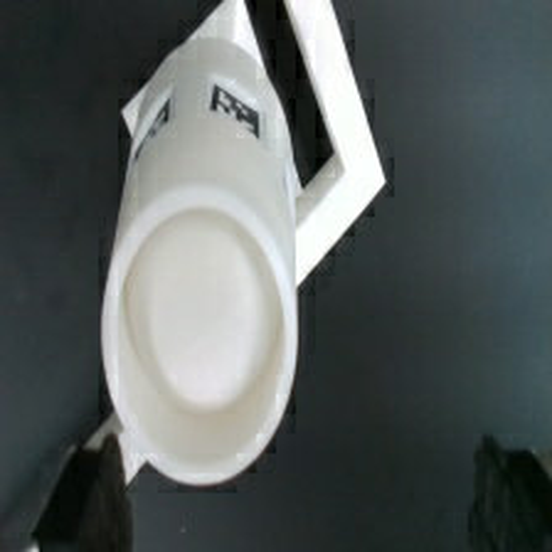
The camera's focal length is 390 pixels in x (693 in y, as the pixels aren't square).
In three-dimensional space, how far apart are pixel x=528, y=119 and pixel x=45, y=476?
=> 39.2 centimeters
how far pixel x=230, y=146 from pixel x=311, y=402
=> 20.9 centimeters
is the camera less than 30 centimeters away from pixel x=134, y=97
=> yes
How far does the camera sit from pixel x=528, y=119?
=> 28.5 centimeters
Estimate the distance between the camera and pixel x=311, y=402.
=> 31.5 centimeters
Quick one: pixel x=97, y=333 or pixel x=361, y=523, which is farther out from the camera?
=> pixel x=361, y=523
Is pixel x=45, y=476 less than 15 centimeters from the camera?
=> no
Based on this photo, what's the distance between pixel x=134, y=97 and pixel x=361, y=523?
=> 27.0 centimeters
